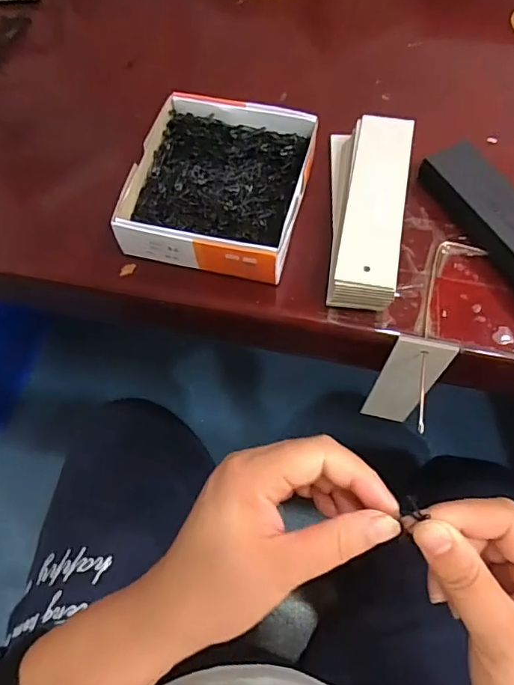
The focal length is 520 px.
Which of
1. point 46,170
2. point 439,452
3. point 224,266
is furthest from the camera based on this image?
point 439,452

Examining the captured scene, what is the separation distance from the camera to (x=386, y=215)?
29.7cm

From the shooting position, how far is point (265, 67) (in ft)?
2.247

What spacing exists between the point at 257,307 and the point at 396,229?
90 millimetres

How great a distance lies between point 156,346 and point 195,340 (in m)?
0.085

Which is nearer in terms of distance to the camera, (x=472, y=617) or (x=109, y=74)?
(x=472, y=617)

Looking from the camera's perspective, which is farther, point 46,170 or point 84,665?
point 46,170

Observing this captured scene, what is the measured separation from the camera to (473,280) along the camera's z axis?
0.308 m

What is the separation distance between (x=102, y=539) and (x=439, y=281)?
1.166 feet

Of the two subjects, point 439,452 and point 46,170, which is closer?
point 46,170

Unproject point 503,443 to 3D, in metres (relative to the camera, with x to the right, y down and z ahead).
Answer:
(0.430, 0.176, 0.908)

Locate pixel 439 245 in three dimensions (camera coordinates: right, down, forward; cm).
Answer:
(11.1, -5.9, 31.8)

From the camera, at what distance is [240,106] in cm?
33.4

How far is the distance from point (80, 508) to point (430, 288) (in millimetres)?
374

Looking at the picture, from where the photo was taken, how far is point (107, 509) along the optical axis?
477 millimetres

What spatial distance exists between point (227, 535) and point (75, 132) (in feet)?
1.738

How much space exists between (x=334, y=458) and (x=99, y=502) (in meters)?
0.322

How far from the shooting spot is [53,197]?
0.600 m

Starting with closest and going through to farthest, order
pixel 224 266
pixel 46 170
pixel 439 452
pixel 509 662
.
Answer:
pixel 509 662 < pixel 224 266 < pixel 46 170 < pixel 439 452

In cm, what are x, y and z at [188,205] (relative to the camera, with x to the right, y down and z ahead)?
(-4.2, -8.4, 31.9)

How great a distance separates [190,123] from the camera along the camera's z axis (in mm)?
338

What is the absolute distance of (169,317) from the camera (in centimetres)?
101.3

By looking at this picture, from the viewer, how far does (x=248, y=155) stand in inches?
13.07
